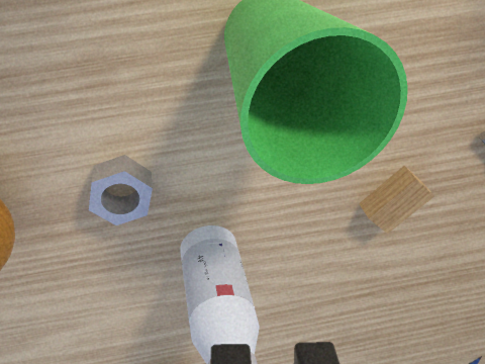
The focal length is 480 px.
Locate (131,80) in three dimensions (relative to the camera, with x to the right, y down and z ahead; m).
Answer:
(-0.067, -0.062, 0.287)

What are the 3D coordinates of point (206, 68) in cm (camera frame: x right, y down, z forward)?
(-2.2, -7.0, 29.2)

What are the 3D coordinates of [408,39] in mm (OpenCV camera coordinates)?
(105, -91, 308)

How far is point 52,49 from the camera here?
26.7cm

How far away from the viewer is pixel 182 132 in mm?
314

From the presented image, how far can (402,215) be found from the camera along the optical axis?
37.0cm

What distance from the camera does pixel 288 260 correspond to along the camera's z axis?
40.1cm

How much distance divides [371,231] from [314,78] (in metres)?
0.175

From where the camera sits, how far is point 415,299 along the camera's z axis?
464 millimetres

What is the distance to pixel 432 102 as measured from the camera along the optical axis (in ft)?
1.113

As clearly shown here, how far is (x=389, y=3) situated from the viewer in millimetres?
292

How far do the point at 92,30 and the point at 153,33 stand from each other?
0.035 m

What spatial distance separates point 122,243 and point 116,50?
14.9cm

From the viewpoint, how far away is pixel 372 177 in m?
0.367

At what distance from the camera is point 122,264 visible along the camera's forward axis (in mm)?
369
